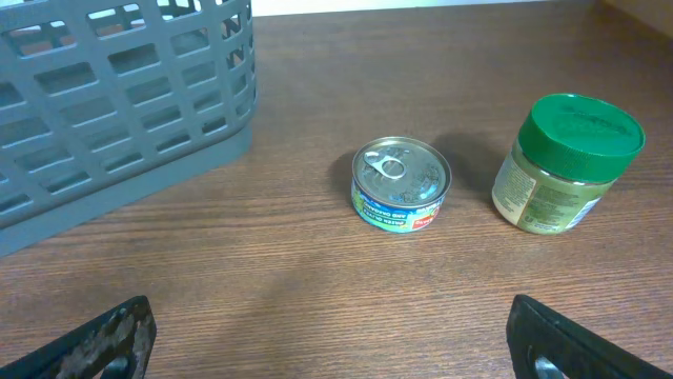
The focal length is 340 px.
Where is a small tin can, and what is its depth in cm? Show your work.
Position in the image: (400, 184)
Opposite edges: (351, 185), (449, 185)
Apparent size = 449 - 351 = 98 px
Real size ≈ 7.4 cm
Distance from the camera = focal length * real size / apparent size = 340 * 7.4 / 98 = 25.7 cm
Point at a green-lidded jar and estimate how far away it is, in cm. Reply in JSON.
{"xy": [564, 159], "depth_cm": 21.2}
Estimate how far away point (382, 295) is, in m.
0.231
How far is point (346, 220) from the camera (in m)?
0.273
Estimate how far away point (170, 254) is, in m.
0.254
